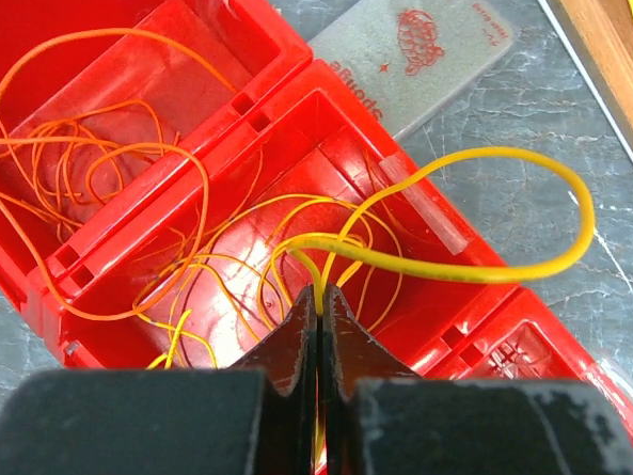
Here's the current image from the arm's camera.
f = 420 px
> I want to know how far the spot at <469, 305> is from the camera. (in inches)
6.2 inches, roughly.
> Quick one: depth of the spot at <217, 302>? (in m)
Roughly 0.231 metres from the viewpoint.
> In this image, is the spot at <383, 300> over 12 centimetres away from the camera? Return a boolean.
true
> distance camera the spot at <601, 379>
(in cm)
It's roughly 15.4 centimetres from the lens.
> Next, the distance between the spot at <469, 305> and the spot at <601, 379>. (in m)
Best guess: 0.057 metres.
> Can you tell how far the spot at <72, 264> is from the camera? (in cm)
That's 15.9 centimetres.
